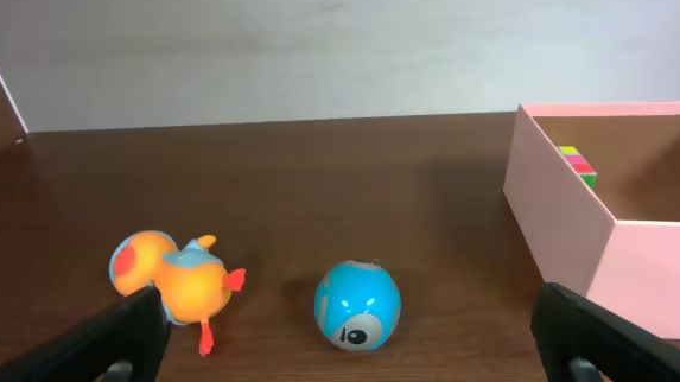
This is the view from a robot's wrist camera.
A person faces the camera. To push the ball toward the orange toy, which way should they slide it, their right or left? right
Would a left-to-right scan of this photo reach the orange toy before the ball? yes
